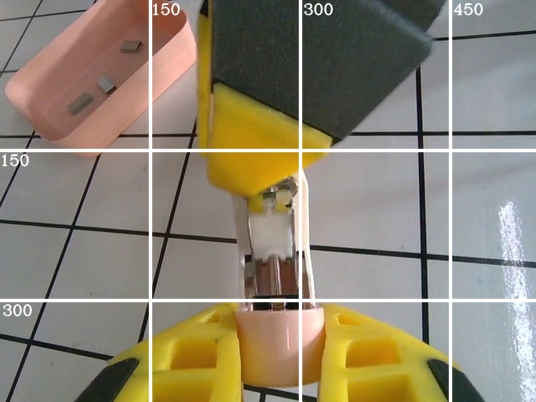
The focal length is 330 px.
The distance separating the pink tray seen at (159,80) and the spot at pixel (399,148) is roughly twenty-four centimetres.
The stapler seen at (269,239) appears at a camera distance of eight centimetres.
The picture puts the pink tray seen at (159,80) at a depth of thirty-three centimetres.
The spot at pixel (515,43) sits twenty-seven centimetres from the camera.
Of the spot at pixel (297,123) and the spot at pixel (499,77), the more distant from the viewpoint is the spot at pixel (499,77).
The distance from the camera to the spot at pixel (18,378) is twenty-six centimetres.
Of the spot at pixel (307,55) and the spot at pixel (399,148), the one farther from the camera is the spot at pixel (399,148).
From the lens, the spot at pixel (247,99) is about eight centimetres away.
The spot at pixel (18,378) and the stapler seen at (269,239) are thirty centimetres apart.
